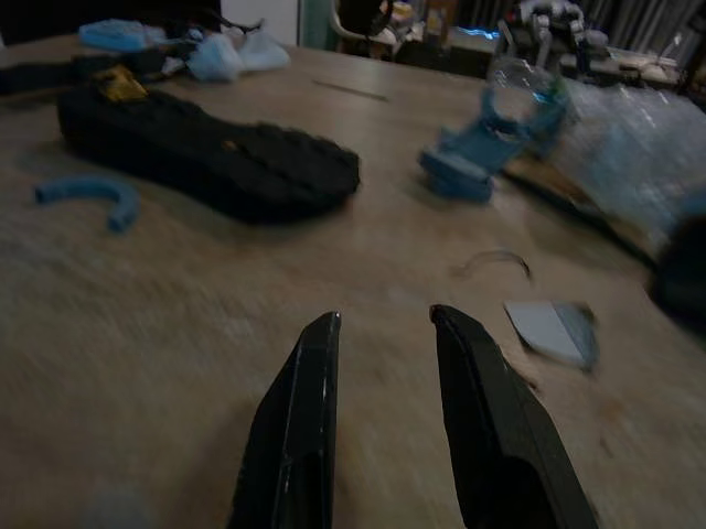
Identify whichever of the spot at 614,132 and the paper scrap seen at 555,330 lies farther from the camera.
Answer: spot at 614,132
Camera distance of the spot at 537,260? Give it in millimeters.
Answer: 241
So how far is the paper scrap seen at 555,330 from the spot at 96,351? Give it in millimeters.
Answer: 183
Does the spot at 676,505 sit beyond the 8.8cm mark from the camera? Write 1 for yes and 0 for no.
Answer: 1
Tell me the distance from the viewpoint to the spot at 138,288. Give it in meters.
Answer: 0.190
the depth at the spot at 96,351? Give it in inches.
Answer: 6.2
